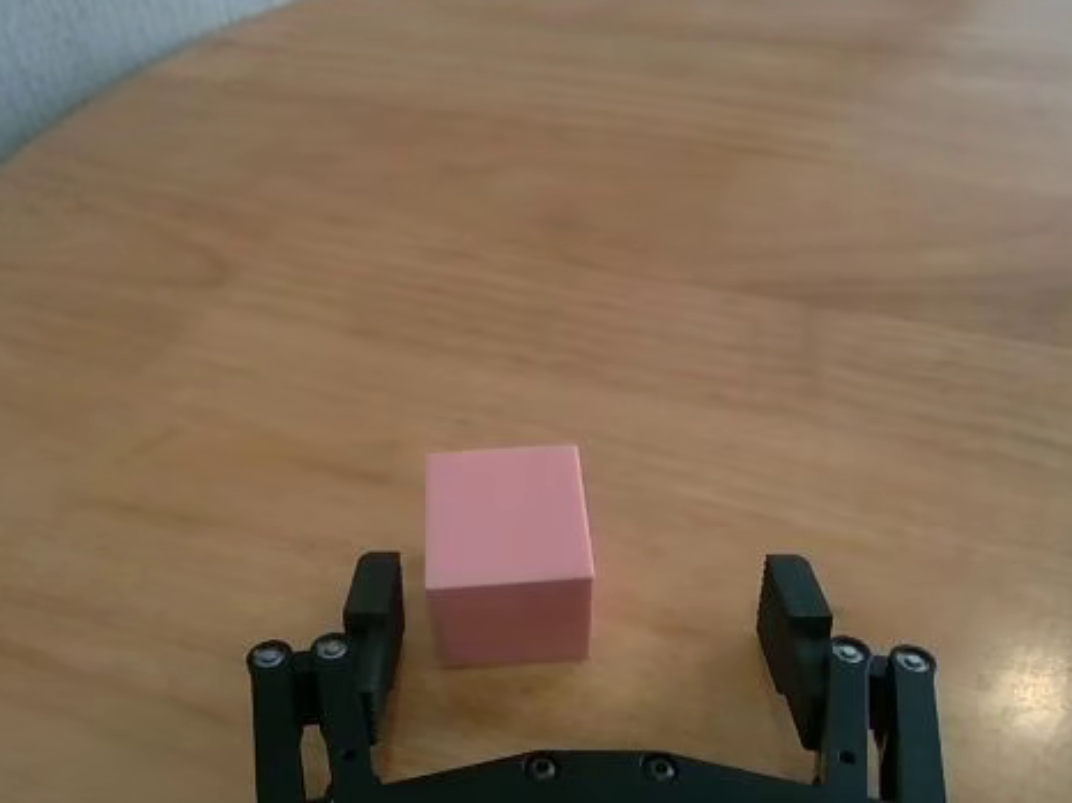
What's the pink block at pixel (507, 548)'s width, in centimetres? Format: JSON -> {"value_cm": 2.9}
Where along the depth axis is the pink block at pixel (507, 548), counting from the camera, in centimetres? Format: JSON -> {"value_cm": 16.1}
